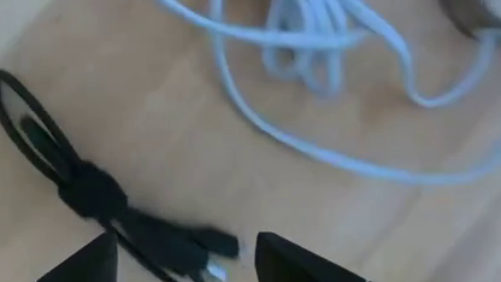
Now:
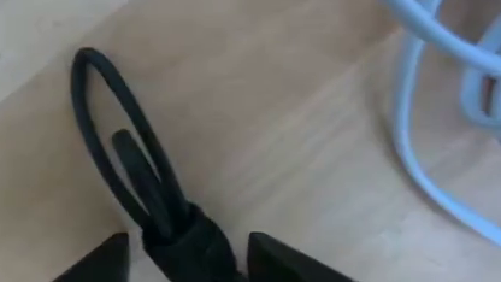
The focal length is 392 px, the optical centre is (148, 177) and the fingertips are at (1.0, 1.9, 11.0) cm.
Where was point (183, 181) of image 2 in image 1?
[78, 146]
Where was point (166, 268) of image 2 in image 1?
[75, 206]
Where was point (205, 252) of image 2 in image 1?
[103, 188]
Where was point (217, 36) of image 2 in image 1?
[86, 48]
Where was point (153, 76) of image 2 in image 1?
[51, 81]
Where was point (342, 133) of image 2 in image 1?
[194, 101]
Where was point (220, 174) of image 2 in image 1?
[114, 143]
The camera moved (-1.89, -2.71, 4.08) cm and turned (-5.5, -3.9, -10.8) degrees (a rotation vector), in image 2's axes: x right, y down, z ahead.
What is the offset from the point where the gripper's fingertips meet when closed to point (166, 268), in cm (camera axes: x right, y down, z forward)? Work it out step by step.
Same point in image 1: (75, 206)
Lens distortion: small
With the camera's turn undone = (75, 206) rotated by (5.5, 3.9, 10.8) degrees = (102, 157)
Parallax in y = 157 - 268 = -111 px
Pixels from centre = 157 - 177 = -20 px
Depth = (focal length * move down - pixels from centre * move ahead) / parallax = (392 * (-2.71) - (-20) * 4.08) / (-111) = (-1062.32 - (-81.6)) / (-111) = -980.72 / (-111) = 8.8 cm
Right of the camera = (x - centre x) * depth / focal length = (166 - 148) * 8.8 / 392 = 0.4 cm
Down from the camera = (y - centre y) * depth / focal length = (268 - 177) * 8.8 / 392 = 2.0 cm
Offset = (right, down, depth) - fingertips = (0.4, 2.0, 8.8) - (1.0, 1.9, 11.0) = (-0.6, 0.1, -2.2) cm
Between the fingers? yes
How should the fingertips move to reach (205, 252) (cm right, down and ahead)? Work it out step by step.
Same point in image 1: (103, 188)
Lens distortion: small
With the camera's turn undone = (103, 188) rotated by (5.5, 3.9, 10.8) degrees = (132, 144)
Parallax in y = 144 - 252 = -108 px
Pixels from centre = 144 - 177 = -33 px
Depth = (focal length * move down - pixels from centre * move ahead) / parallax = (392 * (-2.71) - (-33) * 4.08) / (-108) = (-1062.32 - (-134.64)) / (-108) = -927.68 / (-108) = 8.6 cm
Right of the camera = (x - centre x) * depth / focal length = (205 - 148) * 8.6 / 392 = 1.3 cm
Down from the camera = (y - centre y) * depth / focal length = (252 - 177) * 8.6 / 392 = 1.6 cm
Offset = (right, down, depth) - fingertips = (1.3, 1.6, 8.6) - (1.0, 1.9, 11.0) = (0.3, -0.3, -2.4) cm
Between the fingers? maybe
